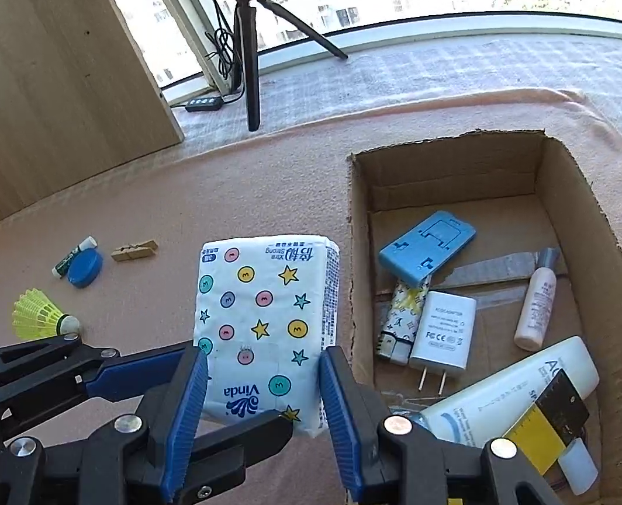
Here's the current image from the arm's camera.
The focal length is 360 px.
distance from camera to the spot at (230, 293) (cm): 13
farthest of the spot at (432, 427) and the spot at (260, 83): spot at (260, 83)
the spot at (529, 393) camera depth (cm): 16
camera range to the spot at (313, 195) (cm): 34
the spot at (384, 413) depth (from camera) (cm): 8
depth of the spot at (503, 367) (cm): 20
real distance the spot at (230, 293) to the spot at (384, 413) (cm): 7
